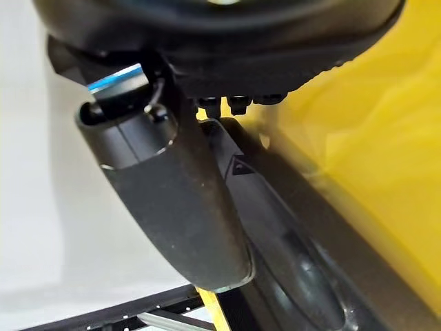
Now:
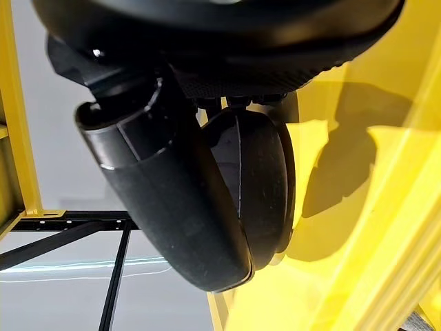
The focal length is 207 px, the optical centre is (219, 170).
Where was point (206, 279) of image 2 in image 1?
on the gripper
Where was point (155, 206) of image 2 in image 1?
on the gripper
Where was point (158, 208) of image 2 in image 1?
on the gripper
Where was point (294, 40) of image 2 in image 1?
on the gripper
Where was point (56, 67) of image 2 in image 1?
on the gripper
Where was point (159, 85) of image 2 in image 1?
on the gripper
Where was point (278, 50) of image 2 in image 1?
on the gripper
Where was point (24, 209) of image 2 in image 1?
out of view
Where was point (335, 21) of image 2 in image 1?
on the gripper
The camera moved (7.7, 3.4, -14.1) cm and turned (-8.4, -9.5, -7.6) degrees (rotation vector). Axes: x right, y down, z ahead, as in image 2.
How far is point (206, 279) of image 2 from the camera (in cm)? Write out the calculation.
Same point in image 1: it moves with the camera, so can't triangulate
Depth ≈ 7.3 cm
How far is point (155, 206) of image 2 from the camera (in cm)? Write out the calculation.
Same point in image 1: it moves with the camera, so can't triangulate
Depth ≈ 5.8 cm
